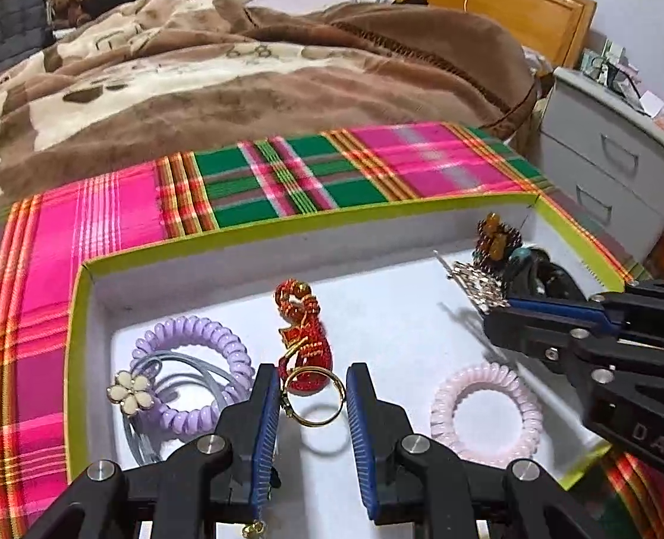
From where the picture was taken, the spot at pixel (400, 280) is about 19.3 cm away.
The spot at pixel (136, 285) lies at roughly 15.0 cm from the camera.
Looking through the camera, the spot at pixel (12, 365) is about 12.3 cm away.
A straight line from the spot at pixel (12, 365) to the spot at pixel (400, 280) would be 20.9 cm long.
